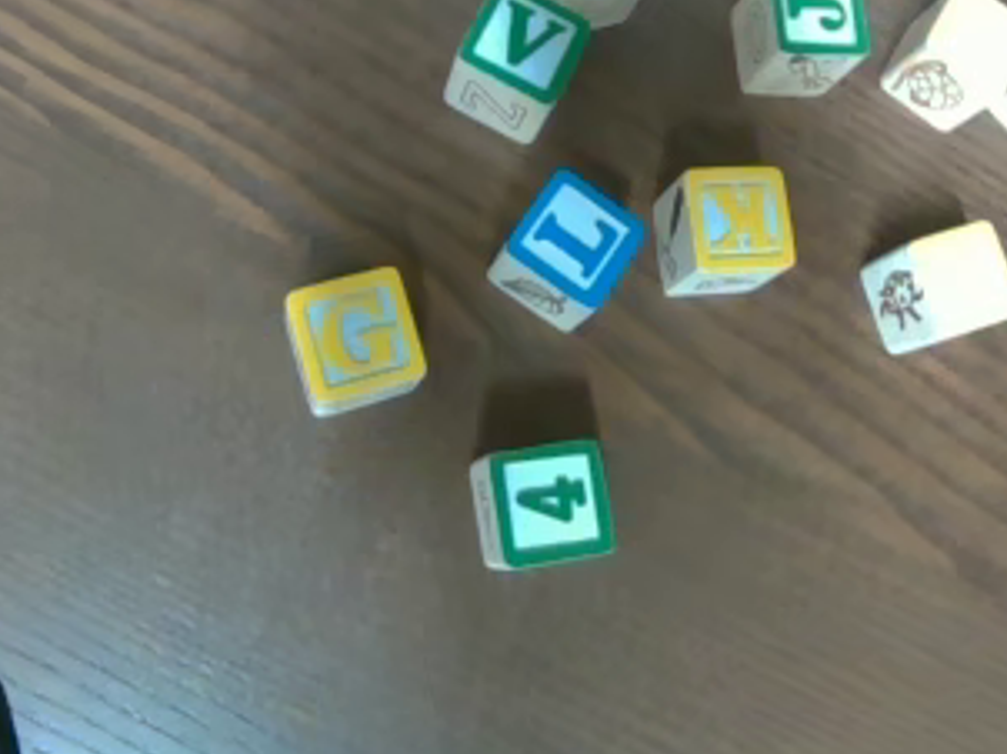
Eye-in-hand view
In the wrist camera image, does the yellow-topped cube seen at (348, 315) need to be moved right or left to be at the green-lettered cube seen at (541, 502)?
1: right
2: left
1
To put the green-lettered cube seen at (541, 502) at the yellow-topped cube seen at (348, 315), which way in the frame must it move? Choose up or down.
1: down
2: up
2
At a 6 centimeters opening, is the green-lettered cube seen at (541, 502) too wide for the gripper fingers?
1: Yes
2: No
2
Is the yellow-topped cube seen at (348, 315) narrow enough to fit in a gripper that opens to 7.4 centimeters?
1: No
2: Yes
2
